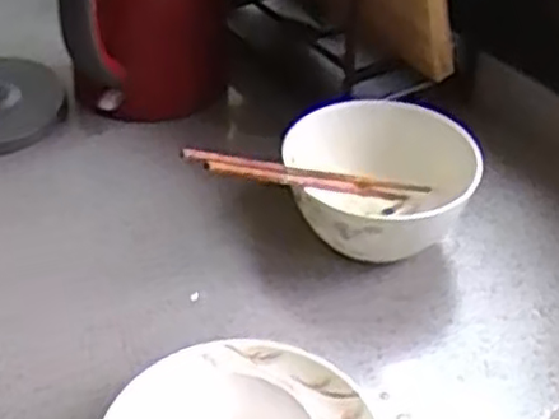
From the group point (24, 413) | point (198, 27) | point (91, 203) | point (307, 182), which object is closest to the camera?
point (24, 413)

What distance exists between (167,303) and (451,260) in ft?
0.762

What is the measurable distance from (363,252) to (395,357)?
83 millimetres

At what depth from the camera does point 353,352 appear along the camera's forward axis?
65.9 centimetres

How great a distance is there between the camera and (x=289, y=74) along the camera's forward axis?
104.9 centimetres

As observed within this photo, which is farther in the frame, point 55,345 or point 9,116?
point 9,116

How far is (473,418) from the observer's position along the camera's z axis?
62.1cm

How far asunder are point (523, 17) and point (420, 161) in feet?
0.717

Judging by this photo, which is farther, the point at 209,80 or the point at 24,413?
the point at 209,80

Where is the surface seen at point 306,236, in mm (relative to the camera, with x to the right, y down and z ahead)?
(22, 22, 748)

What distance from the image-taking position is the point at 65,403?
1.997 feet

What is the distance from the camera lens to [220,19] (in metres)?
1.079

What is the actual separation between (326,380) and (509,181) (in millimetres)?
305

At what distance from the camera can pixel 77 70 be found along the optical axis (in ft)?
2.794

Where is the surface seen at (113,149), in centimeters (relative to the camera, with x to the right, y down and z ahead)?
(-15.8, -5.7, 86.0)

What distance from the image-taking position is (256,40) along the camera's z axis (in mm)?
1088

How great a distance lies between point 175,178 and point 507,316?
30.4cm

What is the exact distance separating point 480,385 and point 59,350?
0.298m

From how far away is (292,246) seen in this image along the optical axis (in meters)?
0.735

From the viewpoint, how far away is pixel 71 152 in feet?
2.833

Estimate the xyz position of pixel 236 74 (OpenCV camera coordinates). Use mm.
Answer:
(-51, -158, 1054)

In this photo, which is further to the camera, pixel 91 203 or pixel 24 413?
pixel 91 203

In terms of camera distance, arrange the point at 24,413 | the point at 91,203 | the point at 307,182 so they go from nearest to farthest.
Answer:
the point at 24,413 → the point at 307,182 → the point at 91,203
